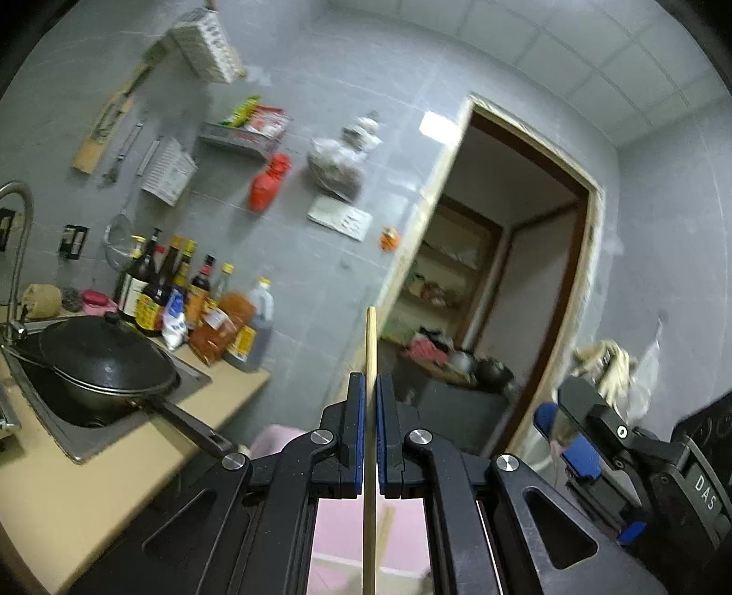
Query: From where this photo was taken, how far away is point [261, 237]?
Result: 79.8 cm.
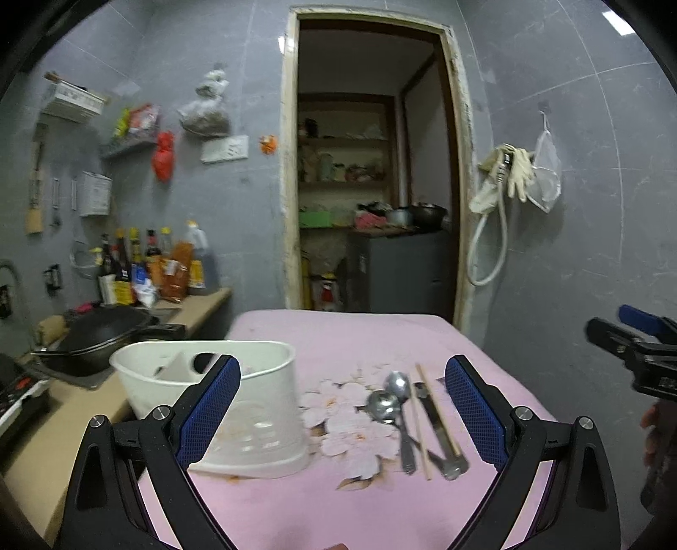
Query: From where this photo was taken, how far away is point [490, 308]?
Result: 101.5 cm.
